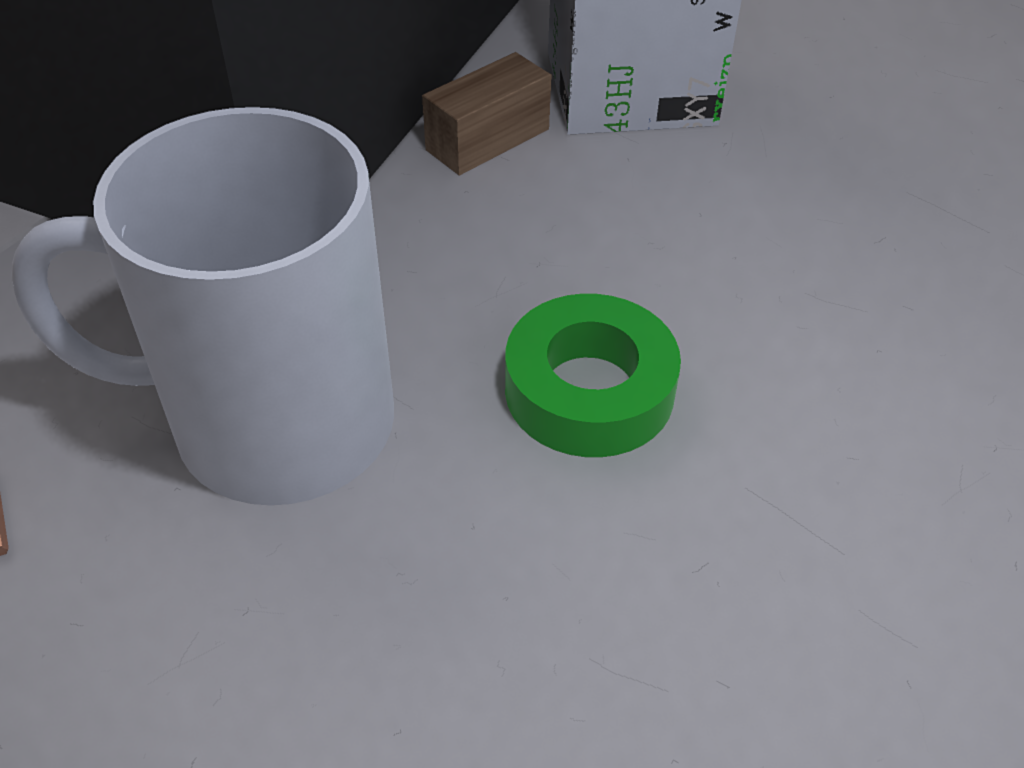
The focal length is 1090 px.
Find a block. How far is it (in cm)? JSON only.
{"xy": [486, 112], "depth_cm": 46.0}
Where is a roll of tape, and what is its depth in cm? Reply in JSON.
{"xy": [584, 410], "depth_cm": 36.1}
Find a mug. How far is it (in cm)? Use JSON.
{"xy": [247, 339], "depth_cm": 29.9}
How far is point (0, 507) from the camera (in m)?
0.35
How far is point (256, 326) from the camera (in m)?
0.30
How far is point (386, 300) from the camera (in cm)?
42.2
